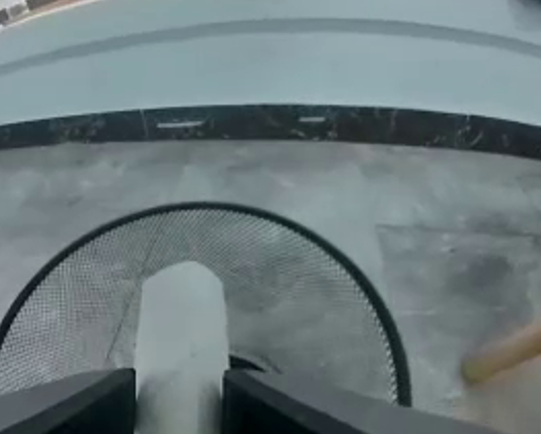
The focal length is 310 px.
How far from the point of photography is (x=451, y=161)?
73.7cm

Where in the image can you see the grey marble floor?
[498,229]

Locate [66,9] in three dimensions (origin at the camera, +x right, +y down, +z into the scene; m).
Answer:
(-0.422, -0.476, 0.517)

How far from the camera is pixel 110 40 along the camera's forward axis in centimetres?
58.0

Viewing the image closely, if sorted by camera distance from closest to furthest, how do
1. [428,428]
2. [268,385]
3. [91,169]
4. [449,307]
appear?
[428,428], [268,385], [449,307], [91,169]

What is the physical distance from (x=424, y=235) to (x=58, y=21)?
2.903 feet

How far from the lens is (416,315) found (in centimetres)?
45.7

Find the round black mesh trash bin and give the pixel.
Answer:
(344, 303)

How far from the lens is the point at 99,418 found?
0.076m

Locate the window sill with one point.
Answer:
[354,23]

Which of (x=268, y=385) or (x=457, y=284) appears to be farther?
(x=457, y=284)

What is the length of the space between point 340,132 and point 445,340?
501 millimetres

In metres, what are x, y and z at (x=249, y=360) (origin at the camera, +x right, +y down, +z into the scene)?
(-0.021, 0.189, 0.391)

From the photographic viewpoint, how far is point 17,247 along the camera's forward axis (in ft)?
1.672

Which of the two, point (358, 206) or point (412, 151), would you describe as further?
point (412, 151)

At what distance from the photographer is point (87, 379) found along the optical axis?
0.274 feet

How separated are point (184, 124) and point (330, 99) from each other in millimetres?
357

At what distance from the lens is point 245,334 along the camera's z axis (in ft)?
1.390

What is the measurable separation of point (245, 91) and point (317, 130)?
19.5 centimetres

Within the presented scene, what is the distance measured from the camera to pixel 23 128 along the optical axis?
74.8 centimetres
